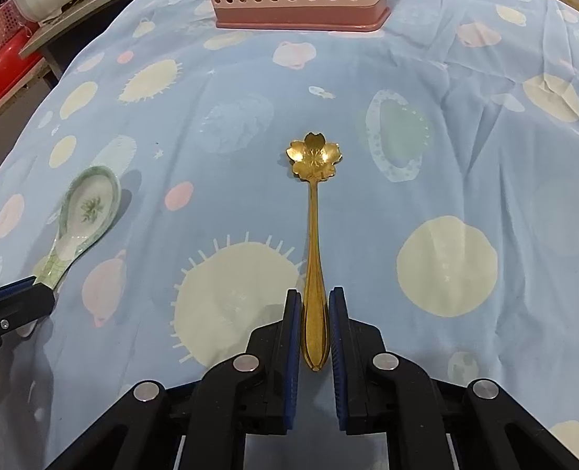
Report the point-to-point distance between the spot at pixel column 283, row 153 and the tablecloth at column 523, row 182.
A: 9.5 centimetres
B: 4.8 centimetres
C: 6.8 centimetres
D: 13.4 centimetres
D

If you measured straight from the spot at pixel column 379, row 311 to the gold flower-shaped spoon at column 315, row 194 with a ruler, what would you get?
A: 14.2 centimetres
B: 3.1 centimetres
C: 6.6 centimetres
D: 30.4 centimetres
C

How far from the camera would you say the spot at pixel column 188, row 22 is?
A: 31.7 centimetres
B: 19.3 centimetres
A

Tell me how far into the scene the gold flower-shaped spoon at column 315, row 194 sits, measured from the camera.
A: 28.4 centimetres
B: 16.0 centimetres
B

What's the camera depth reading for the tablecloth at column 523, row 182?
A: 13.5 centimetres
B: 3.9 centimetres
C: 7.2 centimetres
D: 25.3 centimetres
A

